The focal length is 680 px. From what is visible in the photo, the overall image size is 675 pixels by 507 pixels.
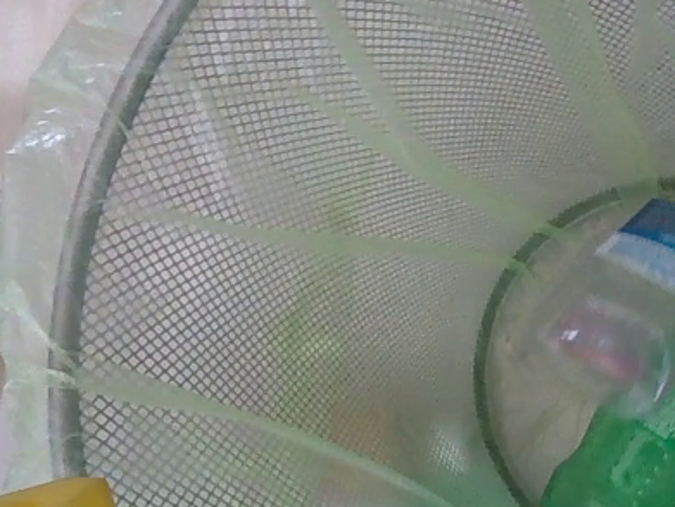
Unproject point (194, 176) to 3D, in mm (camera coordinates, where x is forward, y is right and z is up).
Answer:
(214, -44, 24)

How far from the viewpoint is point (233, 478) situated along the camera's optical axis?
0.685 feet

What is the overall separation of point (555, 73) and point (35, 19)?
1.885 ft

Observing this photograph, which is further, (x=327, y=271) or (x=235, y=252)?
(x=327, y=271)

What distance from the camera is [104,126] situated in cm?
19.4

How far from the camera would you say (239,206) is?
0.23m

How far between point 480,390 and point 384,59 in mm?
218

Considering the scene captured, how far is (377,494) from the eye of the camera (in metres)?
0.25

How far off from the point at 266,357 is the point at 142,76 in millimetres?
103

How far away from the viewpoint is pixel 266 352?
0.24m

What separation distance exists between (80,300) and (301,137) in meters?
0.09

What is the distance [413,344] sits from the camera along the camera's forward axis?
1.075 ft

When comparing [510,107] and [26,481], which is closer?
[26,481]

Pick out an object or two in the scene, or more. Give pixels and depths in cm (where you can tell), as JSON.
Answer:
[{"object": "green bottle", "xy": [653, 461], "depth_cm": 30.1}, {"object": "clear bottle", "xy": [636, 297]}]

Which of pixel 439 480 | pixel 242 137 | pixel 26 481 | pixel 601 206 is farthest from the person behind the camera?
pixel 601 206

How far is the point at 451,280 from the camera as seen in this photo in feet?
1.14

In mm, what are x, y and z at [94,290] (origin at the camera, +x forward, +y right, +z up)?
(193, -67, -10)

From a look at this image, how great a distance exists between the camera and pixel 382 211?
0.28 metres
